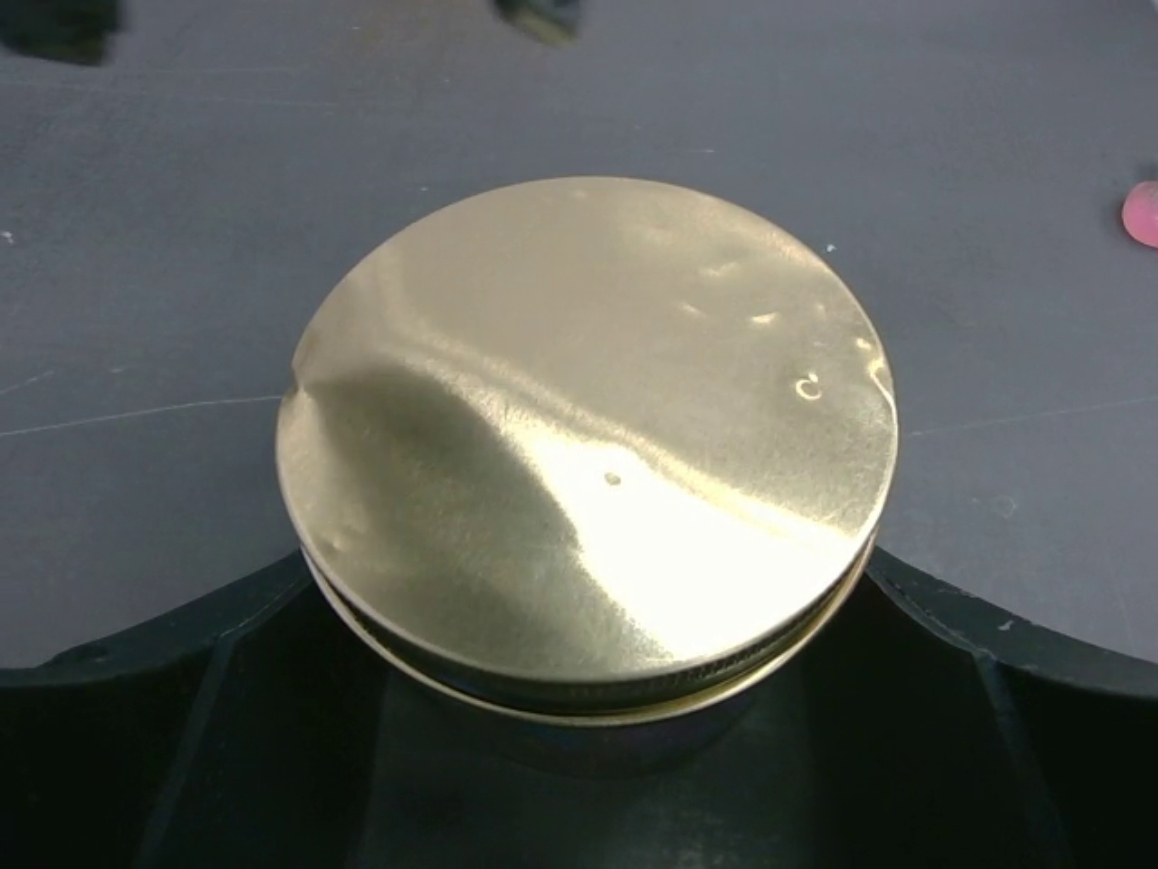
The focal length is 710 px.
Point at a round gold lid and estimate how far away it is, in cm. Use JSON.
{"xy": [588, 417], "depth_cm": 8.8}
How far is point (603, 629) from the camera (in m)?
0.08
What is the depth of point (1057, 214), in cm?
20.8
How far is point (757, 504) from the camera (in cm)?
8.3
